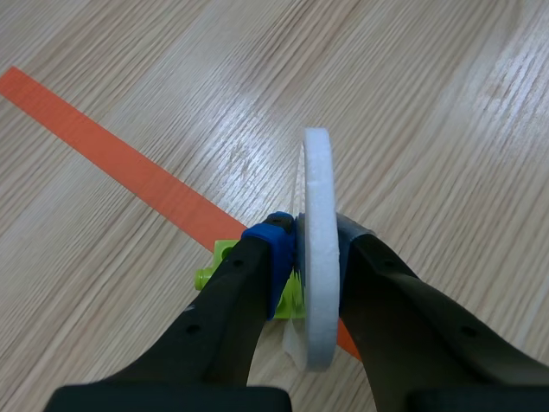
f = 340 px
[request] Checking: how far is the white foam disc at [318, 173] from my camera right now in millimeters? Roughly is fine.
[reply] 109 mm.
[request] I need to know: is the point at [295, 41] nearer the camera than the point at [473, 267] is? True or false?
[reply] False.
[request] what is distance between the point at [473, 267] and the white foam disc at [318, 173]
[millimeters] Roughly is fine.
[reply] 91 mm.
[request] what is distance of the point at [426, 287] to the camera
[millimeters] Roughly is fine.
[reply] 95 mm.
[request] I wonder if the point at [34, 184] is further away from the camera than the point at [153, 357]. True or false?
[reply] True.
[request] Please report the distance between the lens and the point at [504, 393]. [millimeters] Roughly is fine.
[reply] 53 mm.
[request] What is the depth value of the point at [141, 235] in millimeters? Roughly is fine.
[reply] 176 mm.
